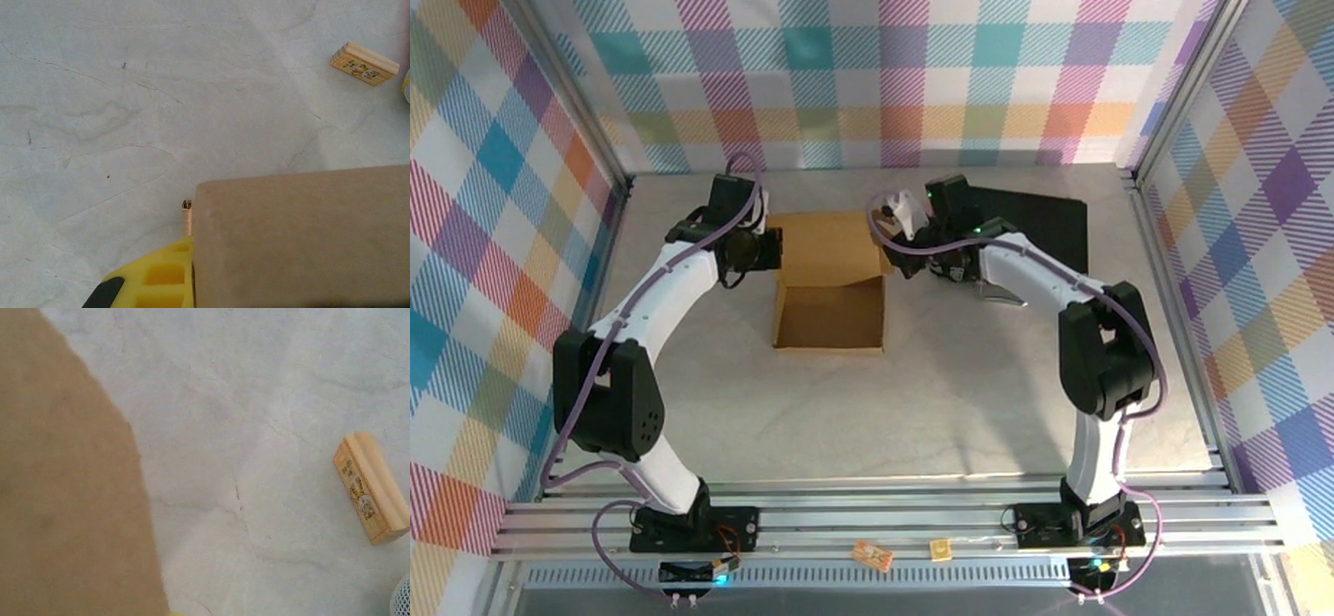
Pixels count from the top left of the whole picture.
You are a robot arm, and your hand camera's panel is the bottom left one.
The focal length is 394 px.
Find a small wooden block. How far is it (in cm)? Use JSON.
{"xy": [372, 488], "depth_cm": 21.2}
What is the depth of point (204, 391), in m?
0.290
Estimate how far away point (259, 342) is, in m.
0.299
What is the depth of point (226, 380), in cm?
29.0
